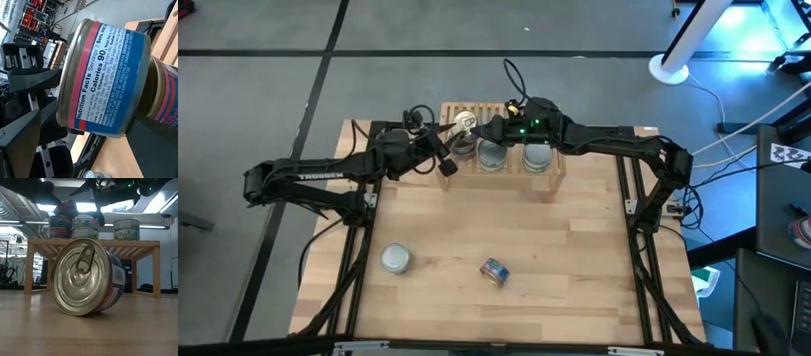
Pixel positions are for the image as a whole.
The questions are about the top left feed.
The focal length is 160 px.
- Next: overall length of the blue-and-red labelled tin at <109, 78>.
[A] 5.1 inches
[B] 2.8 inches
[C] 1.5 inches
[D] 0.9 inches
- B
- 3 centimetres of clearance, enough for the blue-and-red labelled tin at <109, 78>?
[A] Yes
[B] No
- B
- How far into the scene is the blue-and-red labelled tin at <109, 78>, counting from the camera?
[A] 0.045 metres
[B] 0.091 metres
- B
